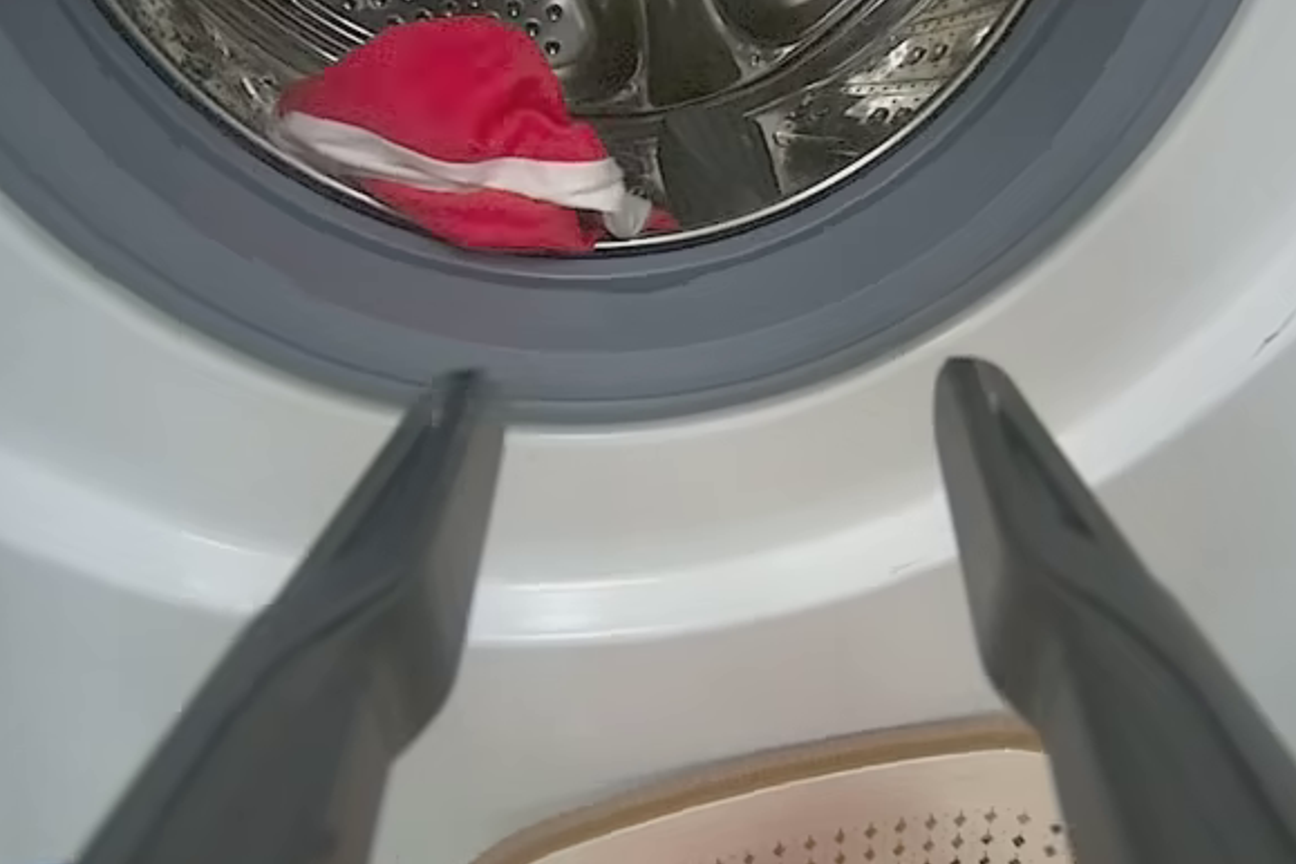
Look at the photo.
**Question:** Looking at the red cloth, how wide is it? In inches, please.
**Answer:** The breadth of the red cloth is about 2.9 inches.

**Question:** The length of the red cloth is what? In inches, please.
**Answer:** The longest visible dimension of the red cloth is 4.4 inches.

